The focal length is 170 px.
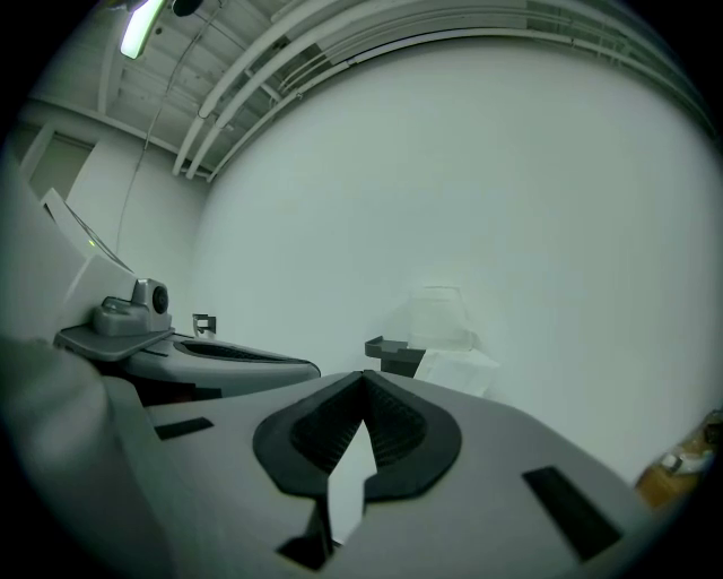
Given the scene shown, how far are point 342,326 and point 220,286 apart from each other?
0.841m

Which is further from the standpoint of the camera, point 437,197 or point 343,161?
point 343,161

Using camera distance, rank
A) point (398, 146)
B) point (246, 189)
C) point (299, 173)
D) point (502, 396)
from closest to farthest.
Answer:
point (502, 396)
point (398, 146)
point (299, 173)
point (246, 189)

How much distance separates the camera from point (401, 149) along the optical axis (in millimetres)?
387

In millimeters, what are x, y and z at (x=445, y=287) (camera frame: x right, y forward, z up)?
(156, 303, -1)

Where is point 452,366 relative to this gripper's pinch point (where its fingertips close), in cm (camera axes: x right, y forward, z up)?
(12.6, 9.4, -5.3)

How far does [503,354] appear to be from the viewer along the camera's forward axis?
0.243 meters

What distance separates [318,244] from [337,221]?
86 millimetres

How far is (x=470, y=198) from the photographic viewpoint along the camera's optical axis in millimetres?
299

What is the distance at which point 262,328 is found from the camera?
1.794 ft

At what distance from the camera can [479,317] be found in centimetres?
27.2

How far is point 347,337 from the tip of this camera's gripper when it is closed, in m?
0.291

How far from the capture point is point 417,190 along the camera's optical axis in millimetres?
355

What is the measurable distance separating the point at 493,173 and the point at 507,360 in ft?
1.252

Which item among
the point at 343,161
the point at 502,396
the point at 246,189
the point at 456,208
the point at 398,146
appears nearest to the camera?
the point at 502,396

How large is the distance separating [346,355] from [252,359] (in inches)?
11.82

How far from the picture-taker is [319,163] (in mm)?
532

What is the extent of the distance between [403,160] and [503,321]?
0.439 m

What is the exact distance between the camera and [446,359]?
0.679ft

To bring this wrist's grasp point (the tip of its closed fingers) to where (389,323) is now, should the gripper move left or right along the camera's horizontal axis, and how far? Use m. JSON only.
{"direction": "right", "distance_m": 0.061}

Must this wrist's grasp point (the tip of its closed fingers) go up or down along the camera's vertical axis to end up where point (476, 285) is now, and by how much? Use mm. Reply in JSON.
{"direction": "up", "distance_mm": 56}

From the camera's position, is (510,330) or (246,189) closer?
(510,330)

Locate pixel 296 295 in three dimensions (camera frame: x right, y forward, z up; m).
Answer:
(-0.195, 0.482, -0.025)

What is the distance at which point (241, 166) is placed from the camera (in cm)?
100.9

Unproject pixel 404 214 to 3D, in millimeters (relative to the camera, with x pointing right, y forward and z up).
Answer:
(94, 362, 165)

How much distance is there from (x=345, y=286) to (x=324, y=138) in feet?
2.045

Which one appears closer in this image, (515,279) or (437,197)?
(515,279)
